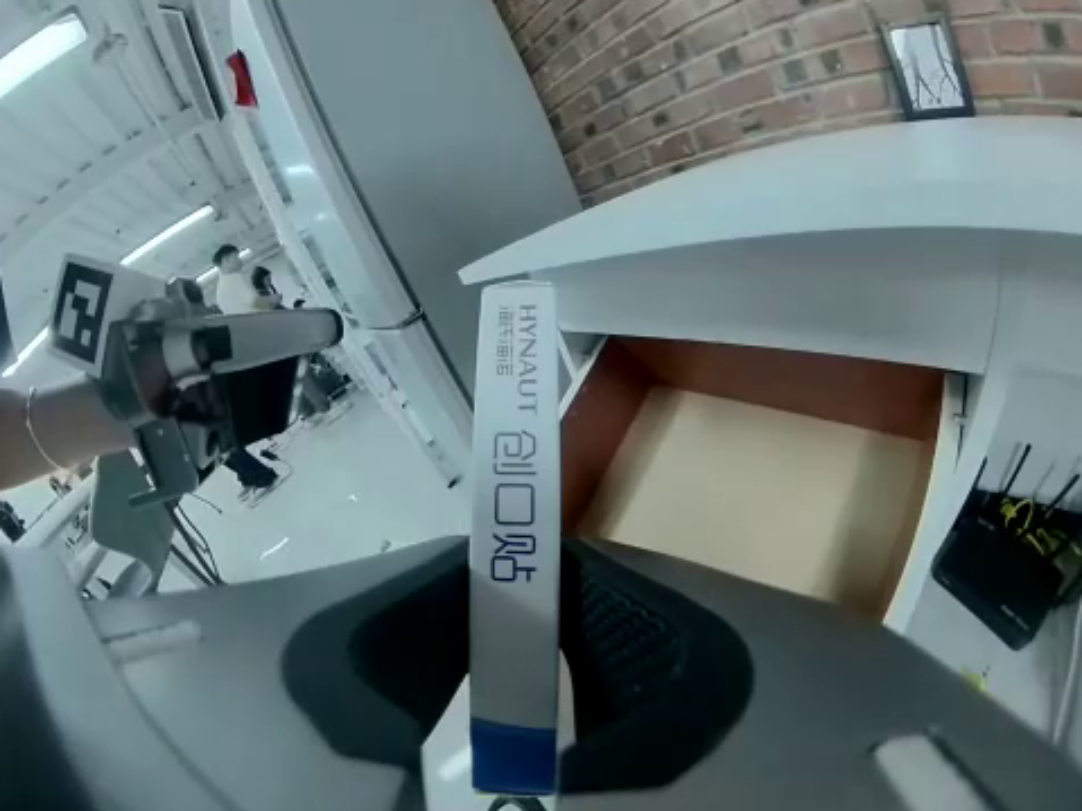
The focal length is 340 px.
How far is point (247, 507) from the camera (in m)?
1.857
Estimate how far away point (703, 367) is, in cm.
29.4
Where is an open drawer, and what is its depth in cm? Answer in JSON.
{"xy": [773, 482], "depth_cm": 24.0}
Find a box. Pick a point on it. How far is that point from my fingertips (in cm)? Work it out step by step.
Where the fingertips would meet: at (506, 527), depth ≈ 10.7 cm
Box: at (513, 532), depth ≈ 8.6 cm
Forward = object depth − fingertip depth = 8.6 − 10.7 = -2.1 cm
Right of the fingertips ≈ 0.3 cm
Down from the fingertips ≈ -0.9 cm
Straight-line distance = √(forward² + right² + down²) = √((-2.1)² + 0.3² + (-0.9)²) = 2.3 cm
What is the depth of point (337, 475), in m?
1.740
